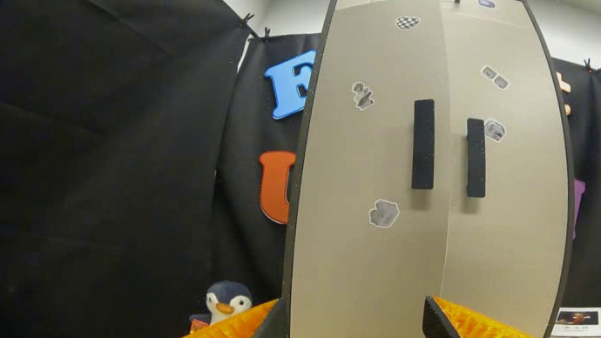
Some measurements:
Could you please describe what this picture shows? A beige cabinet-like object with two black handles and several stickers stands in front of black curtains with colourful letters, with a plush penguin beside it and orange gripper fingers at the bottom edge.
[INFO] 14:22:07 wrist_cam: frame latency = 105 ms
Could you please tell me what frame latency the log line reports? The log line reports a frame latency of 105 ms.
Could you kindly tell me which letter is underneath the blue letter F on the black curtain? The orange letter U is below the blue F.
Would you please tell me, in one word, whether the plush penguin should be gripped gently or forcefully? Gently
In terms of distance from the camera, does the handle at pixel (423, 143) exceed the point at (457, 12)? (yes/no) No.
